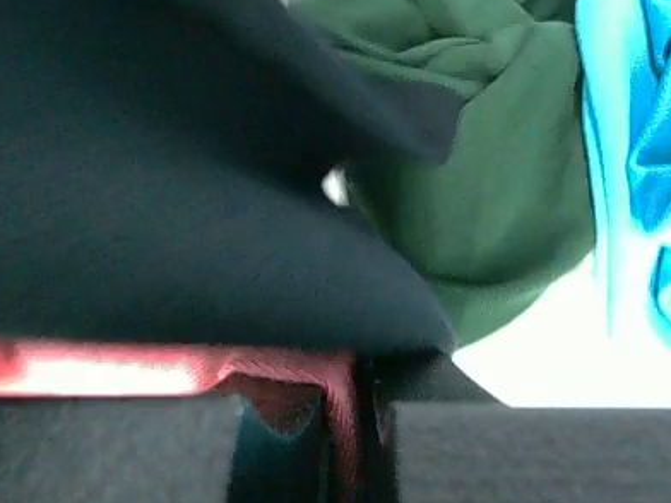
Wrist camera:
1. From the camera's point of view, which is nearer: the point at <353, 355> or the point at <391, 16>? Tell me briefly.
Pretty sure it's the point at <353, 355>.
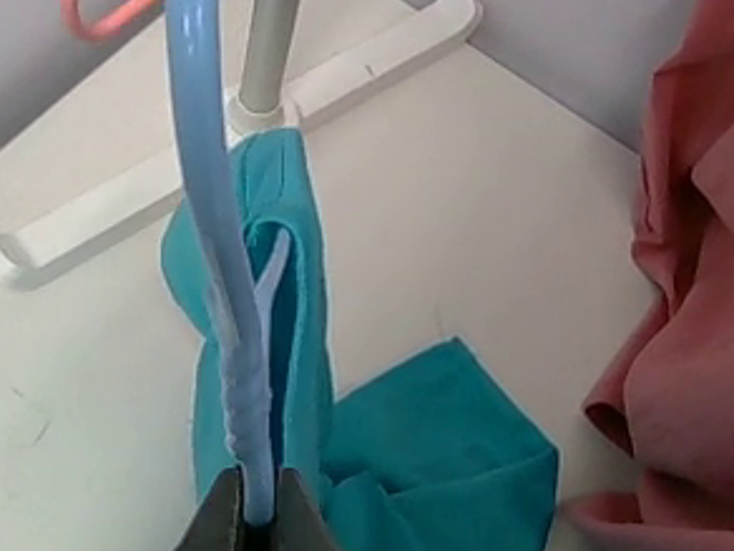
2. From the camera's point of view, which is nearer: the point at <56, 496> or the point at <300, 529>? Tell me briefly.
Pretty sure it's the point at <300, 529>.
